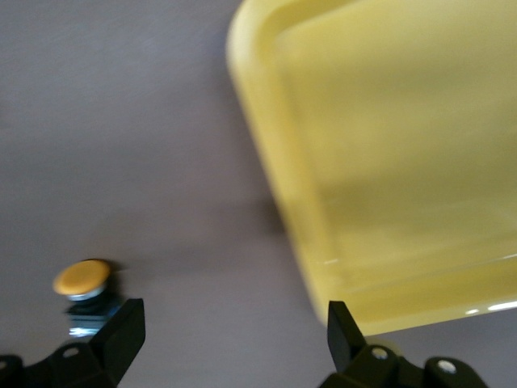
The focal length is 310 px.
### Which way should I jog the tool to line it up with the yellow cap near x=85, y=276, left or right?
left

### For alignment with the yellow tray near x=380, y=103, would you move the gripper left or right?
right

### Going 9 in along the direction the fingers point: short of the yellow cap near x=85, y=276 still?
no

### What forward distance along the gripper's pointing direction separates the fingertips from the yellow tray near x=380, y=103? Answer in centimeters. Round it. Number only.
6

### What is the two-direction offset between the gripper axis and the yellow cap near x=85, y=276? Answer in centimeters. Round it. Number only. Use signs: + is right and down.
(-14, 2)

